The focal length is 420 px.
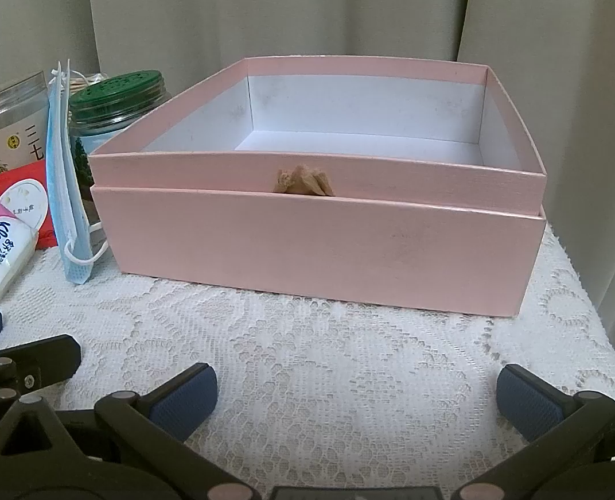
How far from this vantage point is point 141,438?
71 millimetres

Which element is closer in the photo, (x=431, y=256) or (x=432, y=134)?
(x=431, y=256)

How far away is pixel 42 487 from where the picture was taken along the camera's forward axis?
5.0 cm

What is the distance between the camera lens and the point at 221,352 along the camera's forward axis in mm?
172

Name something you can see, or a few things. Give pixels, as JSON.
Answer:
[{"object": "open pink box", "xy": [328, 254]}]

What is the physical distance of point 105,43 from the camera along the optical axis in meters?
0.400

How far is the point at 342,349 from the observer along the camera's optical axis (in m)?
0.171

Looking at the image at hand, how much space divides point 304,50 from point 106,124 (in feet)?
0.757

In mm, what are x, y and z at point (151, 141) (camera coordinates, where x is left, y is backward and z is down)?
(88, -222, -61)

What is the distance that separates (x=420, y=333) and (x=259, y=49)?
1.142ft

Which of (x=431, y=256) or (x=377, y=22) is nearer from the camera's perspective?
(x=431, y=256)

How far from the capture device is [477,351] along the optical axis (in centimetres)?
16.5

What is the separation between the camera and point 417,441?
136mm

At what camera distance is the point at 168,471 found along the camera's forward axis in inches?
2.43

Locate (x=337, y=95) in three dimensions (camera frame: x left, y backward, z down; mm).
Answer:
(-21, -316, -120)

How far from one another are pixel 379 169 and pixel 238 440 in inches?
4.49

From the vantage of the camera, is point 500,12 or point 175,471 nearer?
point 175,471

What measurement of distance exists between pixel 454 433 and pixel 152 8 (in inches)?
18.25
